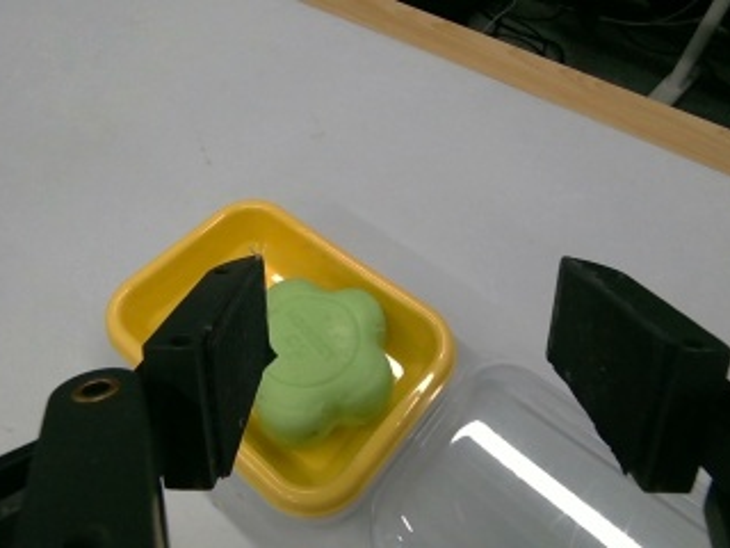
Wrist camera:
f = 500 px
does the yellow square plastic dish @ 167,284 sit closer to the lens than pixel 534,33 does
yes
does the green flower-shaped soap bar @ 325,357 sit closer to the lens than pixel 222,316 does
no
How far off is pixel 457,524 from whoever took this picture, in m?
Looks like 0.19 meters.
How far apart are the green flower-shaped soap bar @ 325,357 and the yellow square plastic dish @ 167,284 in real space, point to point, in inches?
~4 inches
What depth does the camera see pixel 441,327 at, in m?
Looks like 0.20 meters.
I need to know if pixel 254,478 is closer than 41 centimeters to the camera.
yes
